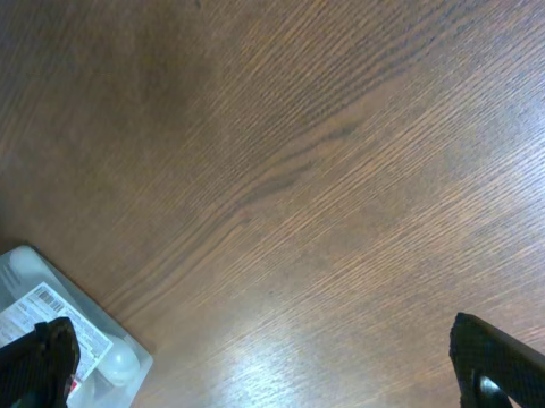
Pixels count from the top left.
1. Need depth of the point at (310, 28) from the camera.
21.2 centimeters
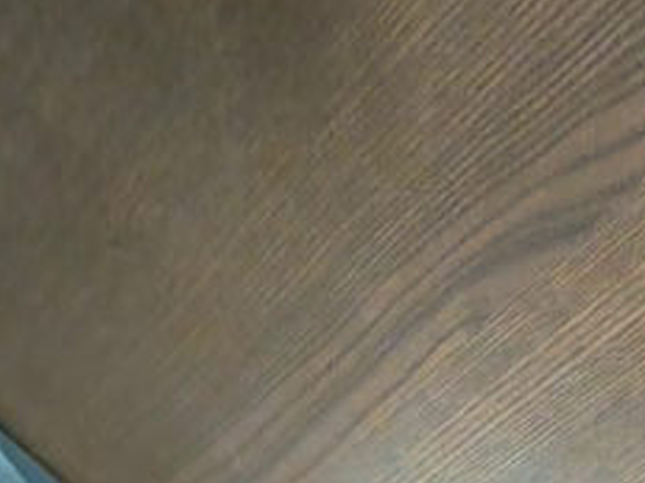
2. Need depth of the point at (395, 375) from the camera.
28.4 centimeters
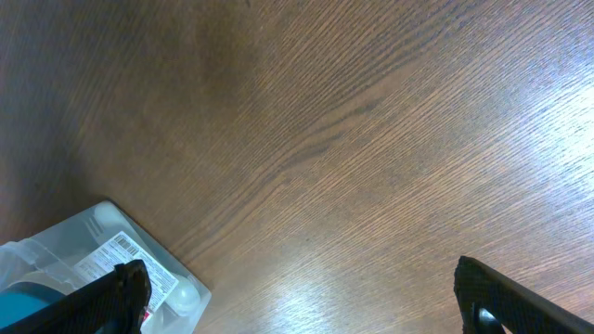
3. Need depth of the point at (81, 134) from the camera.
31.5 centimeters
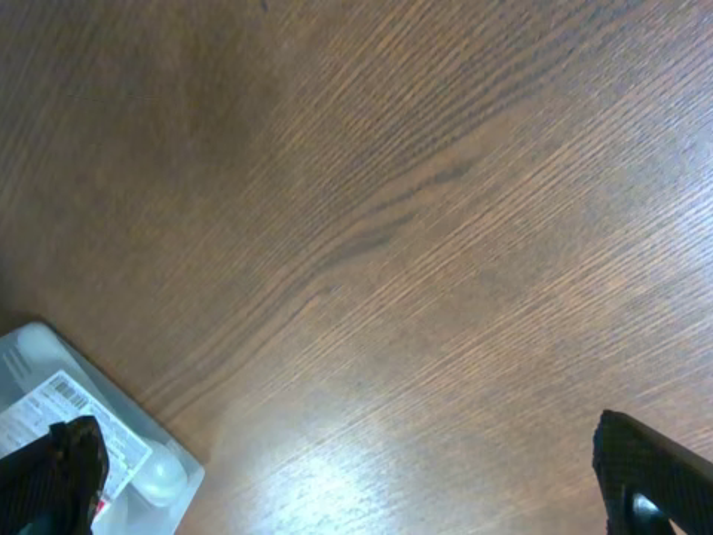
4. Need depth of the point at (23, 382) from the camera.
29.1 centimeters
